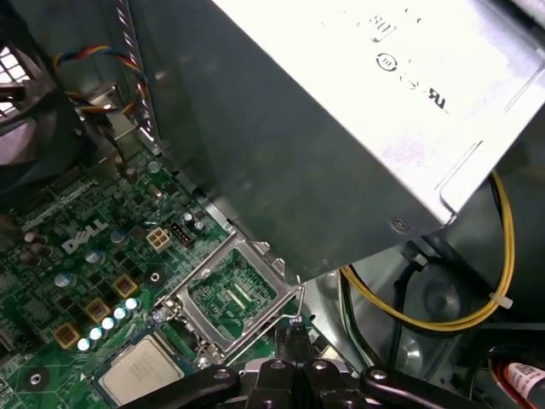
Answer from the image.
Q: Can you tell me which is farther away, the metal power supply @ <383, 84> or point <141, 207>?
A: point <141, 207>
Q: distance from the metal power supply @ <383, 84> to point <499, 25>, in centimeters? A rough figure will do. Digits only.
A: 5
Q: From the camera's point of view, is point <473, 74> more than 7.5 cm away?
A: Yes
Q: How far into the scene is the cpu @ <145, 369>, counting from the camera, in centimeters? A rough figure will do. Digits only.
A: 18
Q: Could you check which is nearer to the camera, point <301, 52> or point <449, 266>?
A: point <301, 52>
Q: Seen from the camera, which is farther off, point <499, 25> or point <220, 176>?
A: point <220, 176>
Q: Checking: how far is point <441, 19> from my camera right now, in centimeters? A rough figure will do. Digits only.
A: 10
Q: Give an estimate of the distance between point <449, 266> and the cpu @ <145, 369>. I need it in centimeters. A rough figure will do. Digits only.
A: 22
